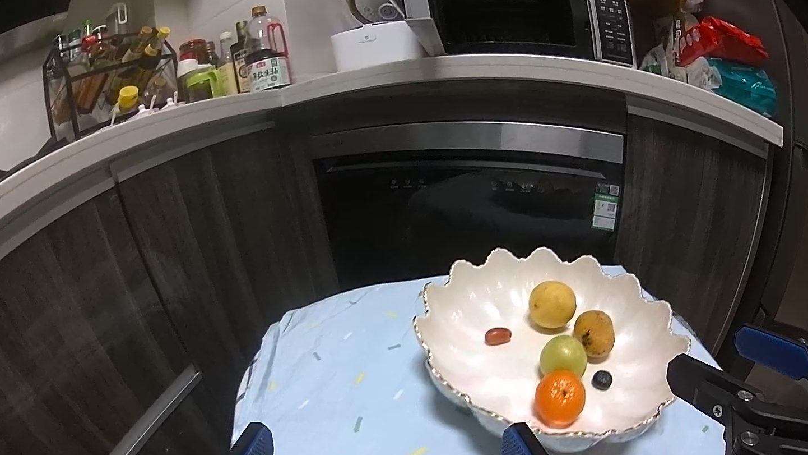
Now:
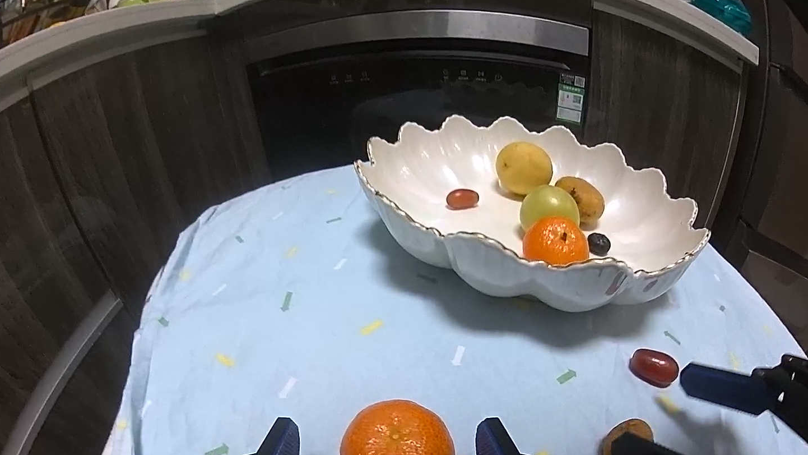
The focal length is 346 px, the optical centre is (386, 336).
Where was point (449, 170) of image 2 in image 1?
[491, 305]
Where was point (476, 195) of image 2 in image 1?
[509, 333]
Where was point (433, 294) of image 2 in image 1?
[465, 427]
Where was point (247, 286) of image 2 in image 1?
[326, 405]
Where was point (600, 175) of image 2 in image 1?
[616, 308]
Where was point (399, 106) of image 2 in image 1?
[451, 213]
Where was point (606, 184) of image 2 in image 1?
[619, 317]
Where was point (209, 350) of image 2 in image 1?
out of view
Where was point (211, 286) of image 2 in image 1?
[296, 400]
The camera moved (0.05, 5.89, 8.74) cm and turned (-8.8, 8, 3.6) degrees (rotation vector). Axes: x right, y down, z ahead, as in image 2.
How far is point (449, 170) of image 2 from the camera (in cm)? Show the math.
Match in image 1: (491, 305)
Lens distortion: too large to triangulate
Depth ≈ 31.0 cm
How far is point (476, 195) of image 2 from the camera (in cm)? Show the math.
Match in image 1: (509, 333)
Lens distortion: too large to triangulate
Depth ≈ 28.3 cm
